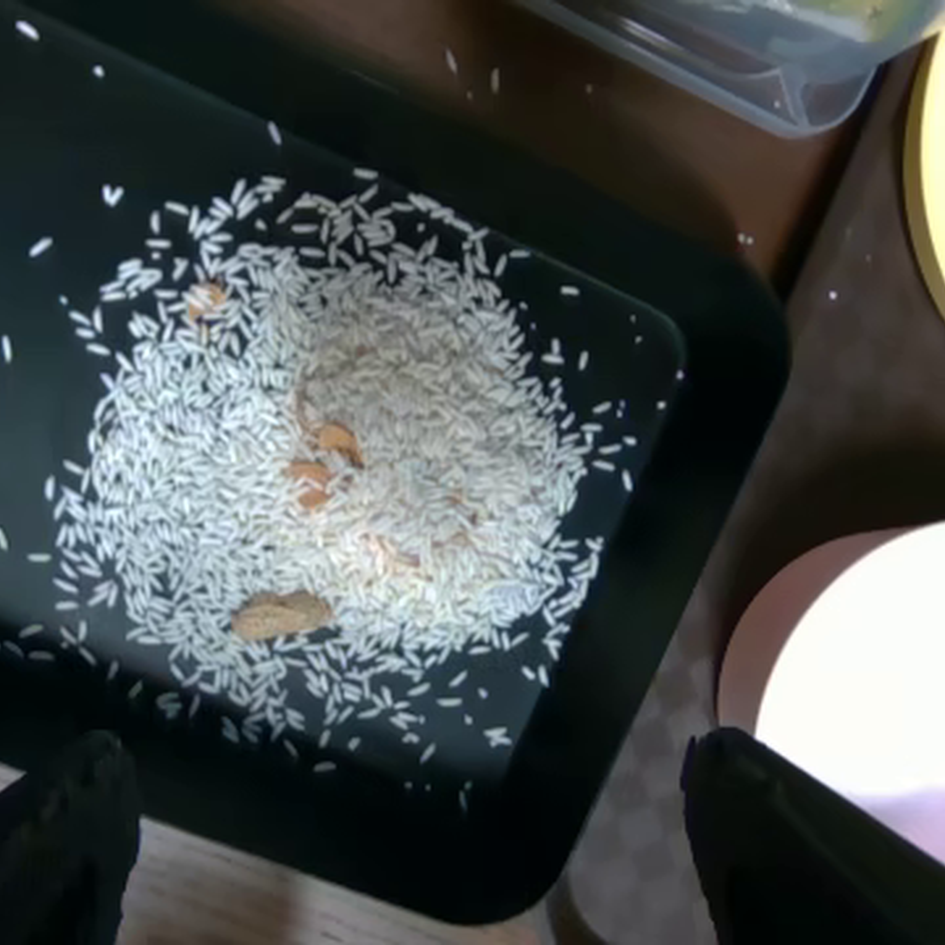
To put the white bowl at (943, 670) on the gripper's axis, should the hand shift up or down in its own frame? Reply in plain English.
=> For pointing at the white bowl at (943, 670), the required vertical shift in gripper coordinates is down.
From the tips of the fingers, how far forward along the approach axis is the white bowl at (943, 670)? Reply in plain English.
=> To be level with the white bowl, the gripper must still advance 0.145 m.
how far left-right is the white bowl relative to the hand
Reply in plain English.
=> The arm's lateral step to align the jaws with the white bowl is 0.173 m to the right.
